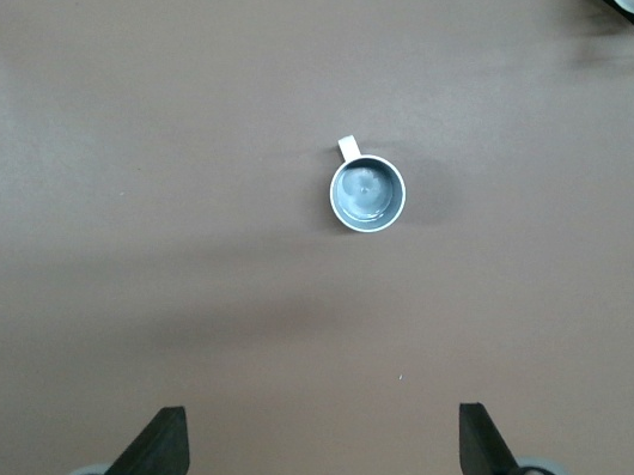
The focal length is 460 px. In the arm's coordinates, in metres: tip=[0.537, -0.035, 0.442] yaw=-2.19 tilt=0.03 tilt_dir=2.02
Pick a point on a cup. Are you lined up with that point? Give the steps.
Cup: at (367, 193)
Where the gripper would land: (348, 242)
Error right in the image: about 0.025 m
Error up in the image: about 0.063 m
Image right, in the arm's axes = (cos(yaw), sin(yaw)) = (cos(-2.19), sin(-2.19)) = (-0.580, -0.814)
Image up, in the arm's axes = (-sin(yaw), cos(yaw)) = (0.814, -0.580)
Move = error right * image right + error up * image up = 0.025 * (-0.580, -0.814) + 0.063 * (0.814, -0.580) = (0.037, -0.057) m
Goal = tip + move = (0.537, -0.035) + (0.037, -0.057) = (0.574, -0.092) m
Length of the move = sqrt(0.037^2 + (-0.057)^2) = 0.068 m
Lined up (within 0.02 m)? 0.068 >= 0.02, so no
